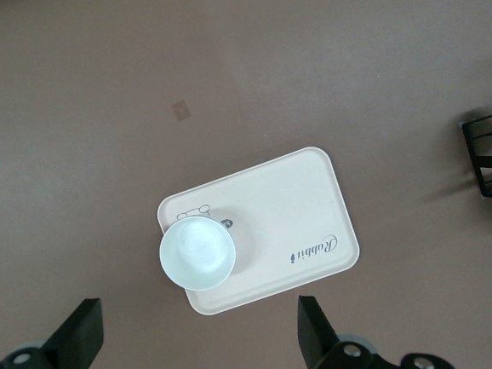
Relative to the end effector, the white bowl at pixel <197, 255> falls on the left.
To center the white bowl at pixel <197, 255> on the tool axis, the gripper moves 0.031 m to the left and 0.101 m down.
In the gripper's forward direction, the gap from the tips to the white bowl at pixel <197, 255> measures 0.383 m.
